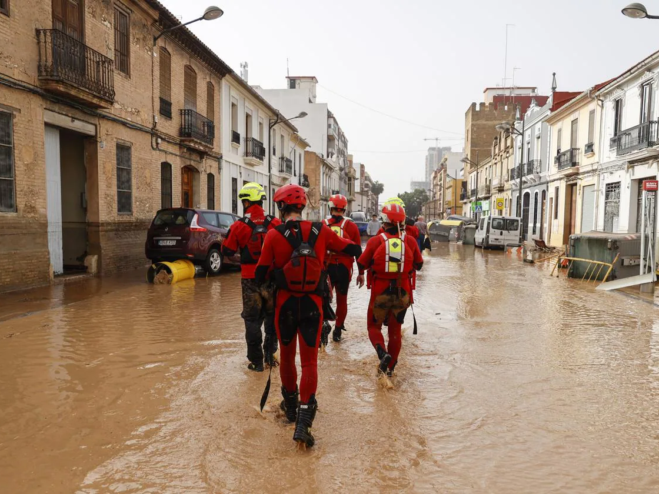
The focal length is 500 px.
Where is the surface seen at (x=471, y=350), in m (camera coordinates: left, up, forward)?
(-1.72, -1.26, 6.11)

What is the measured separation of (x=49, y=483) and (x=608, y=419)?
400cm

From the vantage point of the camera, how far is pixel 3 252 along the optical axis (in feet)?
30.2

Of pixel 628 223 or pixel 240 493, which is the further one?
pixel 628 223

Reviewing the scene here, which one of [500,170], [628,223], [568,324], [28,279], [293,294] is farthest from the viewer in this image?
[500,170]

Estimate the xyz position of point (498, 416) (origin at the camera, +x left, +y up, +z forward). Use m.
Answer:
(-1.36, -1.37, 4.06)

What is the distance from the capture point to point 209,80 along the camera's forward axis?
19305 mm

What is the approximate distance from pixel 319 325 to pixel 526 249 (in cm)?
1945

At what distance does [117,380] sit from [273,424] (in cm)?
182

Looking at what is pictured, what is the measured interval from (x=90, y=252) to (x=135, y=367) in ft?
27.7

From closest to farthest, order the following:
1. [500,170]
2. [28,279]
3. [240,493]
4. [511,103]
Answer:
[240,493] < [28,279] < [500,170] < [511,103]

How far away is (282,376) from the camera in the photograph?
3.73 metres

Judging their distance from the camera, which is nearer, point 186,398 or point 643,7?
point 186,398

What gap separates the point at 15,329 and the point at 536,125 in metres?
32.7

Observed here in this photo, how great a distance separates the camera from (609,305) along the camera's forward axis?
9.52 metres

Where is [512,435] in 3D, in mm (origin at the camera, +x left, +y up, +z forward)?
(-1351, -1391, 3714)

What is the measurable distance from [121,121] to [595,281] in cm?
1295

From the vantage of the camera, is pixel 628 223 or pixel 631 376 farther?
pixel 628 223

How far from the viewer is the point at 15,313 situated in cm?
757

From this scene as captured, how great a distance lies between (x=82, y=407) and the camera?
405cm

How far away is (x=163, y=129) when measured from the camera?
15744 millimetres

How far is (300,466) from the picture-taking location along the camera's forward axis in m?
3.20

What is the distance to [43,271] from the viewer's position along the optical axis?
10228 millimetres
